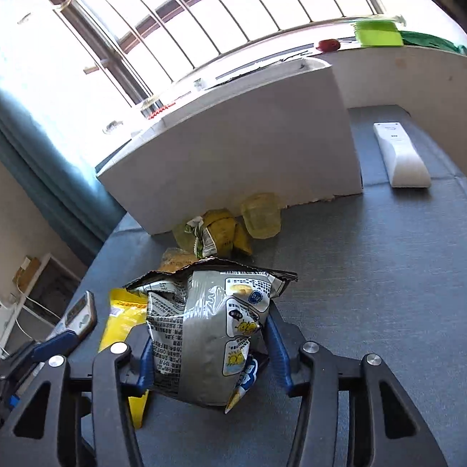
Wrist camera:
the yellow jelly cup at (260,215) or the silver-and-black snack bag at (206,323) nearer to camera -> the silver-and-black snack bag
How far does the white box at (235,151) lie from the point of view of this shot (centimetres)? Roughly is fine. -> about 18 centimetres
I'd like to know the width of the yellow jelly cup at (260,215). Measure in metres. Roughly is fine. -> about 0.03 metres
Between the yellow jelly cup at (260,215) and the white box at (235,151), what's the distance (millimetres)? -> about 60 millimetres
